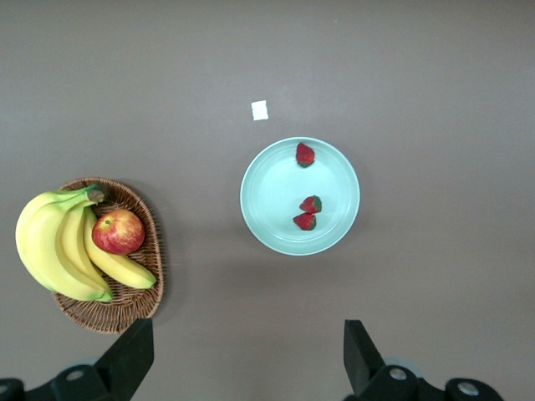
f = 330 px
**Could you tell me the width of the plate (cm)? Roughly is fine.**
20

**Calculate the distance from the plate at column 276, row 193 to the berries at column 304, row 153. Use cm. Roughly is fine.**
8

